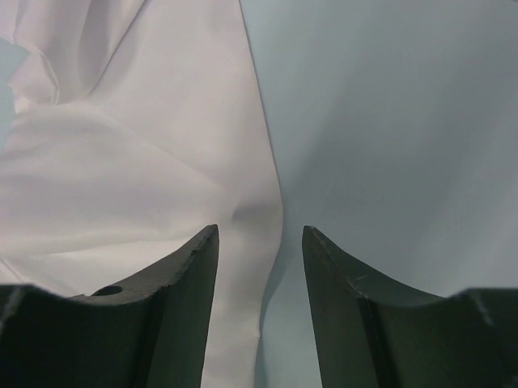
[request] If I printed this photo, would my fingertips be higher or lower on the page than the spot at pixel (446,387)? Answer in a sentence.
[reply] In the photo, the fingertips appear higher than the spot at pixel (446,387).
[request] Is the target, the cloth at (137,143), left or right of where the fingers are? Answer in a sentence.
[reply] The cloth at (137,143) lies to the gripper's left.
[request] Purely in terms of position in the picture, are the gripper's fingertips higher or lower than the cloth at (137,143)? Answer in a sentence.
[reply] In the picture, the gripper's fingertips appear lower than the cloth at (137,143).
